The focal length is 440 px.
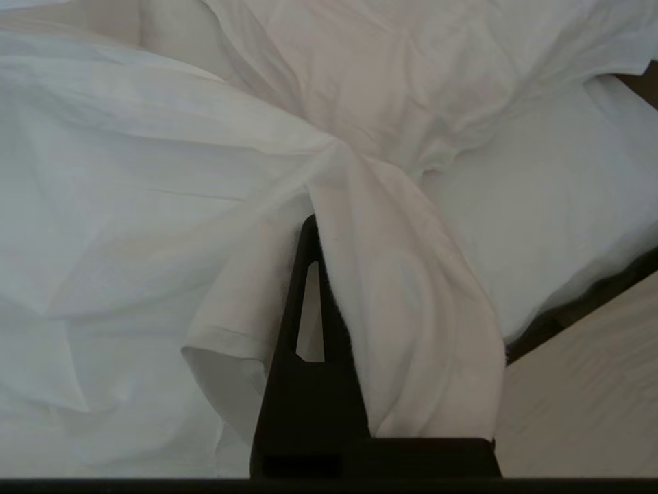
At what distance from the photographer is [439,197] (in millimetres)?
452

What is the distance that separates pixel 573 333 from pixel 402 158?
0.816ft

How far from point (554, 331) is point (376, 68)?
333mm

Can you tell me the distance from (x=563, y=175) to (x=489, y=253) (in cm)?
11.2

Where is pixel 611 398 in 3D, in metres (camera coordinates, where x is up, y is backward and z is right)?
(-0.143, -0.424, 0.267)

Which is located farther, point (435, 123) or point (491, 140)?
point (491, 140)

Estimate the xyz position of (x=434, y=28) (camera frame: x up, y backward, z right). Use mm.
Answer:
(199, -405, 95)

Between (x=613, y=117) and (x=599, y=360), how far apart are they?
9.95 inches

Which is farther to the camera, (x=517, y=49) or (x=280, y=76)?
(x=280, y=76)

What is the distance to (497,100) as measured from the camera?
16.06 inches

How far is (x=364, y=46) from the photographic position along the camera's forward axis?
411mm

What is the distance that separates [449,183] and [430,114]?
86mm

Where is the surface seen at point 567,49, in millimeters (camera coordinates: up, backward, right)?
(184, -417, 222)

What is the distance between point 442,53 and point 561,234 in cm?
21.2

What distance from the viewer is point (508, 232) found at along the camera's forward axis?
446 millimetres

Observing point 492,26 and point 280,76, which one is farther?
point 280,76

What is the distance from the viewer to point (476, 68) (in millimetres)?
399

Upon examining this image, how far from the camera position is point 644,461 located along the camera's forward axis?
40.2 centimetres

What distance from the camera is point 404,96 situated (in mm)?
390

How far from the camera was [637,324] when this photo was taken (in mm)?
444

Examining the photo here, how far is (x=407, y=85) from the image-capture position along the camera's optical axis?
390 mm
